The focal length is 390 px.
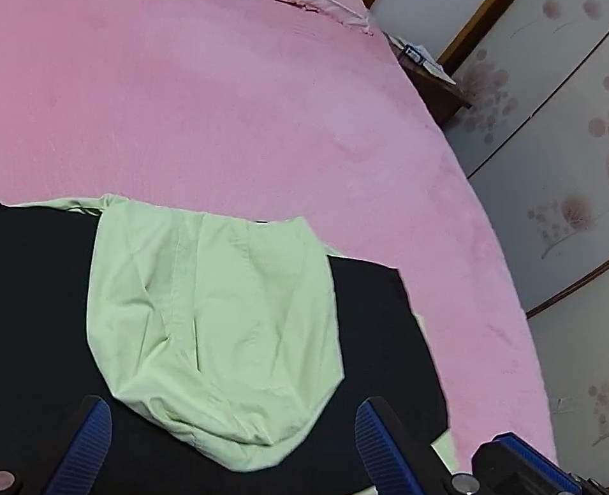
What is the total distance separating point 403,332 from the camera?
49.3 cm

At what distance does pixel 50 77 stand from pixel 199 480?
58.4 cm

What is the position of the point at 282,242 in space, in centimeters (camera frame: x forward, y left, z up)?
(46.2, 2.5, 0.6)

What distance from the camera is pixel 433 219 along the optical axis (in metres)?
0.73

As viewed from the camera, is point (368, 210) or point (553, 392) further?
point (553, 392)

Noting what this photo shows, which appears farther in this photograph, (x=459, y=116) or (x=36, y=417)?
(x=459, y=116)

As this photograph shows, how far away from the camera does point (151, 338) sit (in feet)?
1.05

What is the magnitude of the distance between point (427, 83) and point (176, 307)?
1600 millimetres

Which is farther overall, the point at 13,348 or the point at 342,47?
the point at 342,47

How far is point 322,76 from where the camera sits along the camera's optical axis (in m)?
0.86

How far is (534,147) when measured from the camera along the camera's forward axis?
57.81 inches

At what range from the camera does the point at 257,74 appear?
2.394 feet

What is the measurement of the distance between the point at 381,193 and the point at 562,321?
1.03 m

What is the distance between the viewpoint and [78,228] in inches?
13.53

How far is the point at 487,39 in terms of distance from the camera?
176.9 cm

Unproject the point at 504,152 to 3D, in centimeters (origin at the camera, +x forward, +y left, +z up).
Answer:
(162.2, -93.7, 45.7)

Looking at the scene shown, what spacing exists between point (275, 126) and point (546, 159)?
1.33 m

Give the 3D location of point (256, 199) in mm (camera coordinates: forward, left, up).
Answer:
(514, 61, 64)

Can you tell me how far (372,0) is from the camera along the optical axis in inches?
61.23

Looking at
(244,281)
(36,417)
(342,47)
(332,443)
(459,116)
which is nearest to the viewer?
(36,417)

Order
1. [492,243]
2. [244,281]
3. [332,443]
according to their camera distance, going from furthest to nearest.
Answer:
1. [492,243]
2. [244,281]
3. [332,443]

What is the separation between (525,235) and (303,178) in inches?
49.28

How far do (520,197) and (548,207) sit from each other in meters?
0.16
